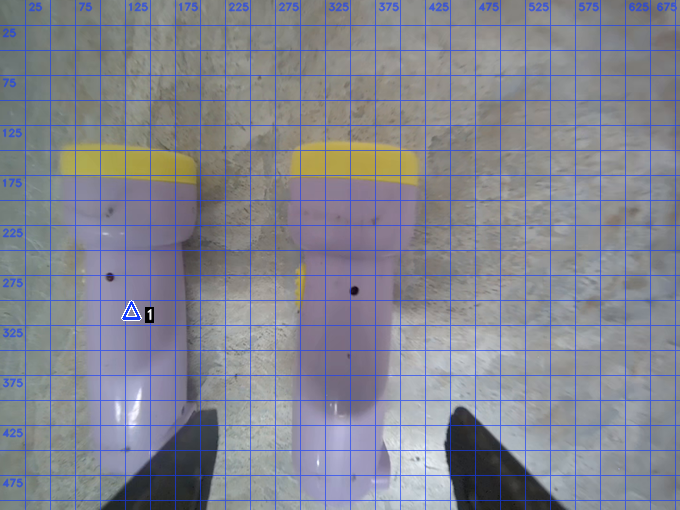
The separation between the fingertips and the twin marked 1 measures 0.084 m.
